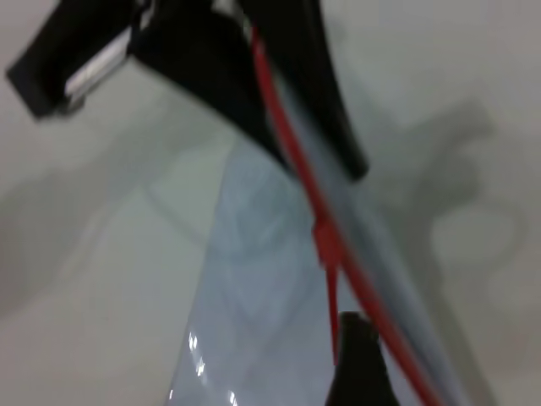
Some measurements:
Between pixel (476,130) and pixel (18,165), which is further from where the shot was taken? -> Pixel (18,165)
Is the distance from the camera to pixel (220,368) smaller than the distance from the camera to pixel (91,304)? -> Yes
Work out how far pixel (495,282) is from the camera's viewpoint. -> 25.2cm
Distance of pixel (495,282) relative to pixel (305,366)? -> 10.4cm
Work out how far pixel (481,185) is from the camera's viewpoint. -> 27.4cm
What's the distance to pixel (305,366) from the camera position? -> 27.2cm
